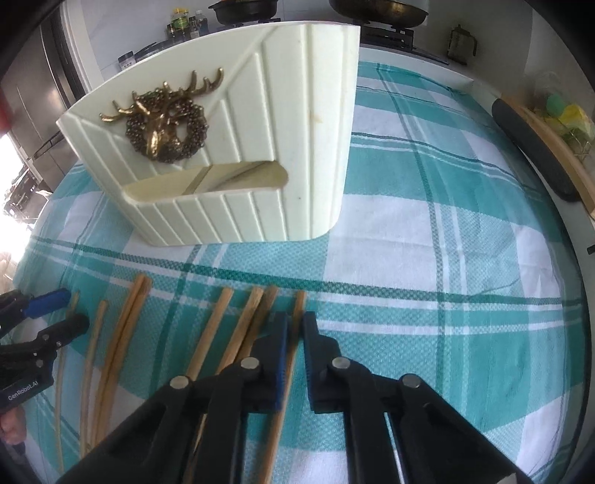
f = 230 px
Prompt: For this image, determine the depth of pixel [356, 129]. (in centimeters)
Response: 21.3 cm

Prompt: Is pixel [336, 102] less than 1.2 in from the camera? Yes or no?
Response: no

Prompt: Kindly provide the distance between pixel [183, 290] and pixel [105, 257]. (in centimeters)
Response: 10.2 cm

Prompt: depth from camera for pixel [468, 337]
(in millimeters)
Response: 108 mm

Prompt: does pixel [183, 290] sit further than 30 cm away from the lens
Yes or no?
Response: no

